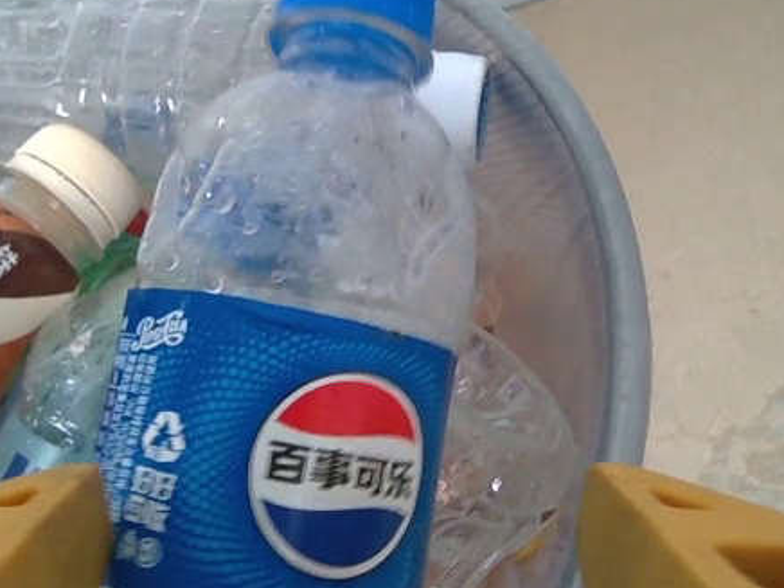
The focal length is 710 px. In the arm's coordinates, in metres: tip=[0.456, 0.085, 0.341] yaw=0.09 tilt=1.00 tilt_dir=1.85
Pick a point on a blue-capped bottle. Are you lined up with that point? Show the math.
Blue-capped bottle: pixel (297, 322)
Going straight down, the gripper lands at: (344, 497)
Offset right in the picture ~ -0.003 m
Offset up in the picture ~ 0.020 m
Picture right, in the arm's axes = (cos(yaw), sin(yaw)) = (cos(0.09), sin(0.09)) = (0.996, 0.090)
Picture up, in the arm's axes = (-sin(yaw), cos(yaw)) = (-0.090, 0.996)
Move = offset right * picture right + offset up * picture up = -0.003 * (0.996, 0.090) + 0.020 * (-0.090, 0.996) = (-0.005, 0.020) m
New position = tip + move = (0.456, 0.085) + (-0.005, 0.020) = (0.451, 0.105) m
Length of the move = sqrt((-0.005)**2 + 0.020**2) = 0.021 m
Lined up (within 0.02 m)? 0.021 >= 0.02, so no
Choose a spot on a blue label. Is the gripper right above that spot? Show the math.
Blue label: pixel (274, 434)
Going straight down, the gripper lands at: (344, 497)
Offset right in the picture ~ -0.006 m
Offset up in the picture ~ 0.007 m
Picture right, in the arm's axes = (cos(yaw), sin(yaw)) = (cos(0.09), sin(0.09)) = (0.996, 0.090)
Picture up, in the arm's axes = (-sin(yaw), cos(yaw)) = (-0.090, 0.996)
Move = offset right * picture right + offset up * picture up = -0.006 * (0.996, 0.090) + 0.007 * (-0.090, 0.996) = (-0.007, 0.006) m
New position = tip + move = (0.456, 0.085) + (-0.007, 0.006) = (0.449, 0.091) m
Length of the move = sqrt((-0.007)**2 + 0.006**2) = 0.009 m
Lined up (within 0.02 m)? 0.009 < 0.02, so yes
